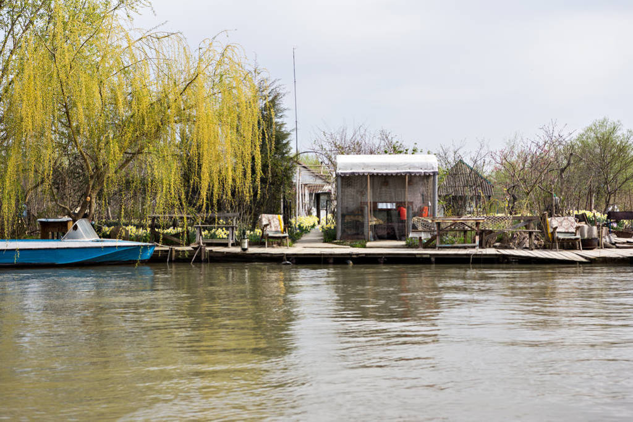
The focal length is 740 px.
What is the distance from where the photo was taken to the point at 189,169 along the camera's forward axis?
16.0 m

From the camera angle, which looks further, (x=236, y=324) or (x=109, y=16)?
(x=109, y=16)

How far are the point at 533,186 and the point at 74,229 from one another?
42.4 feet

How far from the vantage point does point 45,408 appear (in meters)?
5.89

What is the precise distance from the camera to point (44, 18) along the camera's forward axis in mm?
14914

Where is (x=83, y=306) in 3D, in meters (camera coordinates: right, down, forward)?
(-3.69, 1.51, 11.73)

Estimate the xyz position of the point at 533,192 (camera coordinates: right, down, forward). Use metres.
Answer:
(7.08, -0.61, 24.22)

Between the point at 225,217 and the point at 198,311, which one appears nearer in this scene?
the point at 198,311

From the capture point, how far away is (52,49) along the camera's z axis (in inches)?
541

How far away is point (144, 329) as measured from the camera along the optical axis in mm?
9438

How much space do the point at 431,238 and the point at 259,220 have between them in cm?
501

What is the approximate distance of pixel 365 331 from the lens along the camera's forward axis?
920 cm

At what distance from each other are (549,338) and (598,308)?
2806 millimetres

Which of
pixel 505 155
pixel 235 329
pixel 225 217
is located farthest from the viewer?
pixel 505 155

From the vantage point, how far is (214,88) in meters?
14.9

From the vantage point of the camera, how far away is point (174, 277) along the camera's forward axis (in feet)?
53.9

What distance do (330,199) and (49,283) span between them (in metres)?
16.0

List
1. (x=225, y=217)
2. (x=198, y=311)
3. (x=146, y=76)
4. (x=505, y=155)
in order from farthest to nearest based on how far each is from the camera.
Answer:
1. (x=505, y=155)
2. (x=225, y=217)
3. (x=146, y=76)
4. (x=198, y=311)

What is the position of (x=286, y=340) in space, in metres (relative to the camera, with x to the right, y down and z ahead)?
(-0.35, 1.52, 8.70)

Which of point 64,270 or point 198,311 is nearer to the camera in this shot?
point 198,311

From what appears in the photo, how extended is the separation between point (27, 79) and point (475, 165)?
22522mm

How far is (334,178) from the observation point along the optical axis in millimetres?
28781

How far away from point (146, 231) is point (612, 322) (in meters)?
15.8
